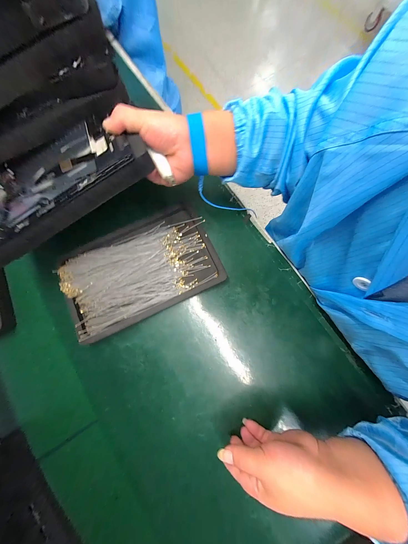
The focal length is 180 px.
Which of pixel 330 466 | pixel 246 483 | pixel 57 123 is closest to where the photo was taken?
pixel 330 466

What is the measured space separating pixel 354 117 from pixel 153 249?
0.266 m

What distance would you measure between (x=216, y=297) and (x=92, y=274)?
0.670 feet

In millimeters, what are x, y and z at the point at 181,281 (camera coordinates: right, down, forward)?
(-37, 16, 287)

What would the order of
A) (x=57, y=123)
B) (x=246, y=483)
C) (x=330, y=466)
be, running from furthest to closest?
(x=57, y=123)
(x=246, y=483)
(x=330, y=466)

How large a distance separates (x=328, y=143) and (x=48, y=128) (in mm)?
374

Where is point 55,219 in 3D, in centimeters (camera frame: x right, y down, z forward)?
(-17.4, -6.2, 20.6)

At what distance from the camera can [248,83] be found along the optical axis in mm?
1363

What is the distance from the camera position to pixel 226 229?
1.036 ft

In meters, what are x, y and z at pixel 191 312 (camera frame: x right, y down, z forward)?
(-0.021, 0.068, 0.292)

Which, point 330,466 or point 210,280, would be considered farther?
point 210,280

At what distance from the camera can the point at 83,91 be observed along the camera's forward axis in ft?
0.817

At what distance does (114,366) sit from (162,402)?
0.300ft

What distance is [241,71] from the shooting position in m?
1.502

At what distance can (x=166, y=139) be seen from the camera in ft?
0.665

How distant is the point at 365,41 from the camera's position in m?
1.194

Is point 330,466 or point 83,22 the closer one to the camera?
point 330,466

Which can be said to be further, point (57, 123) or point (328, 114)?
point (57, 123)

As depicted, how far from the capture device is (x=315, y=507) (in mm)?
161

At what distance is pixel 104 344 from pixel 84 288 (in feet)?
0.307

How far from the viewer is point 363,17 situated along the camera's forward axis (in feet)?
3.858

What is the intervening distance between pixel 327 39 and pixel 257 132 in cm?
203.2

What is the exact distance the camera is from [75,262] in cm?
28.3
